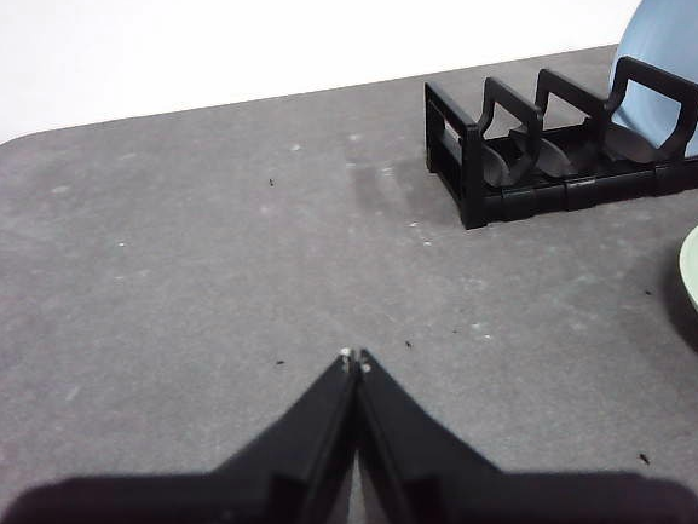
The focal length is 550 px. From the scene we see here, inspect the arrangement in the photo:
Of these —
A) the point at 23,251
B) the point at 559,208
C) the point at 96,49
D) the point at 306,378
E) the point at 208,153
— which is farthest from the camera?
the point at 96,49

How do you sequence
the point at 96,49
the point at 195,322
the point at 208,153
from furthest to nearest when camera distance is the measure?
the point at 96,49, the point at 208,153, the point at 195,322

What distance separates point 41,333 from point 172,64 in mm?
463

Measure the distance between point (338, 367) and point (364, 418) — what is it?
0.057 feet

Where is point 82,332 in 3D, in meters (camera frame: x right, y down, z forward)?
(-0.170, 0.045, 0.356)

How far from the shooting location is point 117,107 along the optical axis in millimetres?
727

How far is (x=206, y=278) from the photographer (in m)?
0.39

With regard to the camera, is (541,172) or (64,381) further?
(541,172)

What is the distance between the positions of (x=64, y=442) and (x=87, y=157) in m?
0.42

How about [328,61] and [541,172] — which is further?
[328,61]

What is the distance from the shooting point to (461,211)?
16.42 inches

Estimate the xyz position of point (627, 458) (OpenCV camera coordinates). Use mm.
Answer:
(120, 85, 238)

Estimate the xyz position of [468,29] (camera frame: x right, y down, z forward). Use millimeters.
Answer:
(163, -316, 745)

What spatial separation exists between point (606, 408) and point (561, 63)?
1.971 ft

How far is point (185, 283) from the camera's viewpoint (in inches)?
15.31

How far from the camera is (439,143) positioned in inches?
18.31

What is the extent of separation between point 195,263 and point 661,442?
31.2 centimetres

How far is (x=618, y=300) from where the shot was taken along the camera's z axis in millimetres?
323

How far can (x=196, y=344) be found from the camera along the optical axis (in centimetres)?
33.4

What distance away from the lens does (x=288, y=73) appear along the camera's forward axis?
2.421ft

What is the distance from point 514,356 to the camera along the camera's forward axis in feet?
0.97

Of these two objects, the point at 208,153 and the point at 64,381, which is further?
the point at 208,153

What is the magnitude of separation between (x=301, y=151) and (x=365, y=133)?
7.6 cm
